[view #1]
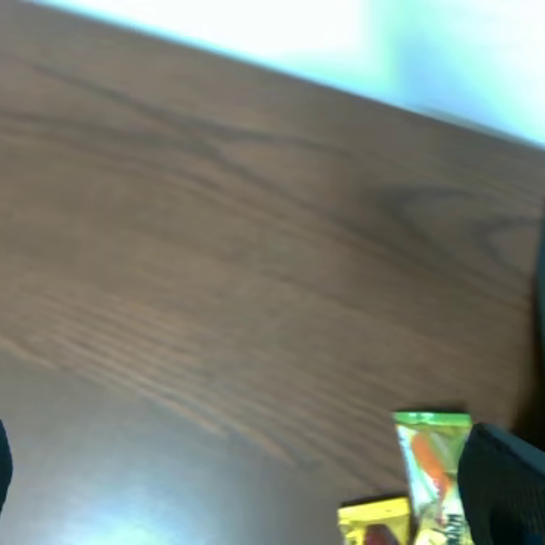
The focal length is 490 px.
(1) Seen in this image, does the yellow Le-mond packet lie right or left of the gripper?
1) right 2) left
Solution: 1) right
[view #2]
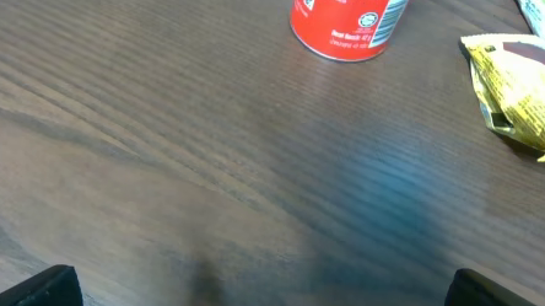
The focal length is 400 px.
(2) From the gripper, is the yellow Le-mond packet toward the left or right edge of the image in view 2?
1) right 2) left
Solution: 1) right
